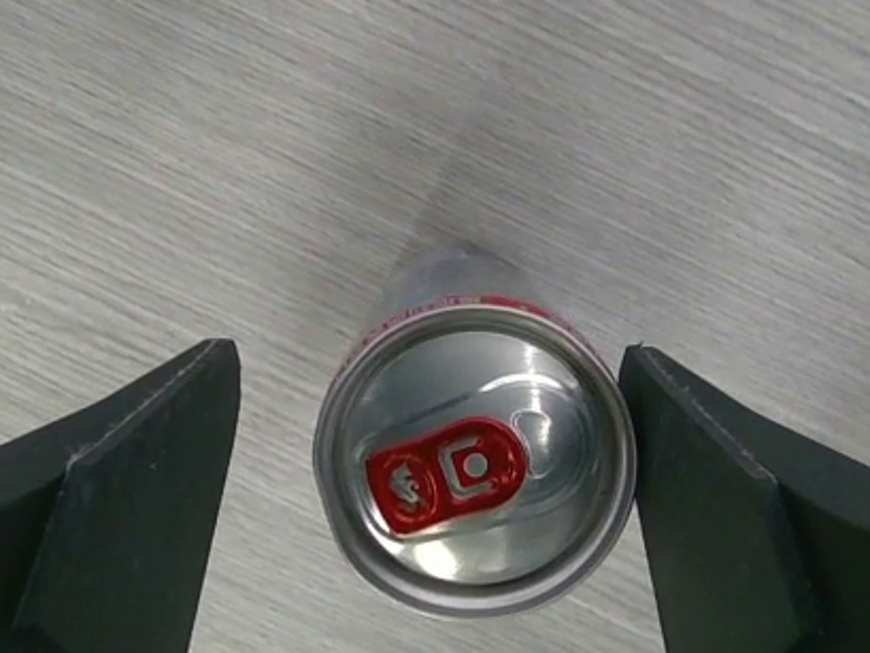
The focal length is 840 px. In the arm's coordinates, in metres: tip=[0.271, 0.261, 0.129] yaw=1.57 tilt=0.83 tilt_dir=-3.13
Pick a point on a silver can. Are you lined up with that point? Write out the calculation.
Silver can: at (473, 432)
Where the gripper would land, going straight down: (425, 363)
Error right in the picture ≈ 0.008 m
Error up in the picture ≈ -0.007 m
Picture right, in the arm's axes = (cos(yaw), sin(yaw)) = (cos(1.57), sin(1.57)) = (0.001, 1.000)
Picture up, in the arm's axes = (-sin(yaw), cos(yaw)) = (-1.000, 0.001)
Move = error right · picture right + error up · picture up = 0.008 · (0.001, 1.000) + (-0.007) · (-1.000, 0.001) = (0.007, 0.008) m
New position = tip + move = (0.271, 0.261) + (0.007, 0.008) = (0.278, 0.269) m
Distance to move = √(0.007² + 0.008²) = 0.011 m
Lined up (within 0.02 m)? 0.011 < 0.02, so yes
